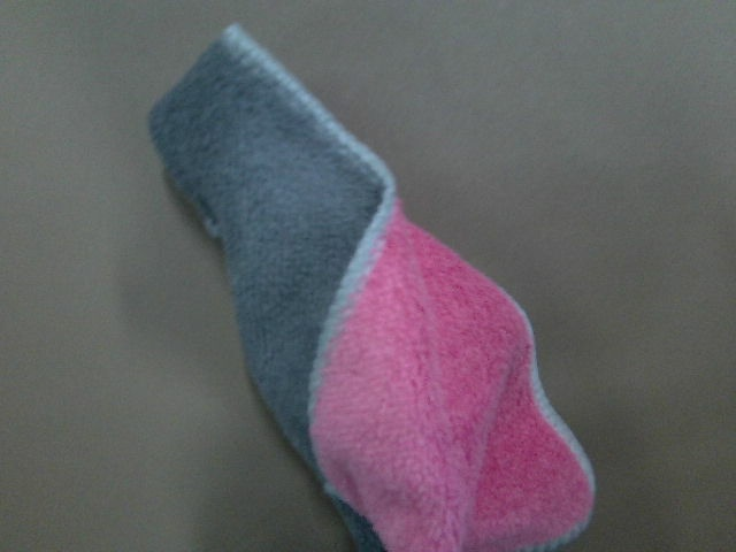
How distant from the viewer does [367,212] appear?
0.534 feet

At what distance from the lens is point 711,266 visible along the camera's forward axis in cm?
17.1

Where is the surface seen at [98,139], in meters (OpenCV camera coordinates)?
(-0.090, -0.045, 0.176)

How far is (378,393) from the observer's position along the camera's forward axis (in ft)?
0.48

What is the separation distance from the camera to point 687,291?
173mm

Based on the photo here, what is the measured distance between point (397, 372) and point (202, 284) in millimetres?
77

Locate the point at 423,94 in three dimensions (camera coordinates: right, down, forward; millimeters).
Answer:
(17, -57, 168)

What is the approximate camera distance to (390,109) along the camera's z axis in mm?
169

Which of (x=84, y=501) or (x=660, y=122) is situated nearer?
(x=660, y=122)

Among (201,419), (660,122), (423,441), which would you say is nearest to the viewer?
(423,441)

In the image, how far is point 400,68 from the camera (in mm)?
167

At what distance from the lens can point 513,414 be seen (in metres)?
0.17

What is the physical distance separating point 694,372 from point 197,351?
169mm

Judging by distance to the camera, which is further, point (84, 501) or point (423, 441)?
point (84, 501)

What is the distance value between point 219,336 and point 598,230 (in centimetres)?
13.2

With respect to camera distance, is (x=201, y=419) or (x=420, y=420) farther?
(x=201, y=419)

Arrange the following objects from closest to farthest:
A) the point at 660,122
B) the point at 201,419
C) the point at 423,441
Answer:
the point at 423,441, the point at 660,122, the point at 201,419

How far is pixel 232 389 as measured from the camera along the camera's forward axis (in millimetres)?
187

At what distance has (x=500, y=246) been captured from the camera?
17.4 cm

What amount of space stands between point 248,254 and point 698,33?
15.4 centimetres

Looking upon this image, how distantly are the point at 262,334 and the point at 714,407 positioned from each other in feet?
0.50

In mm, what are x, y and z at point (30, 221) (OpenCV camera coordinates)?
(-116, -18, 182)
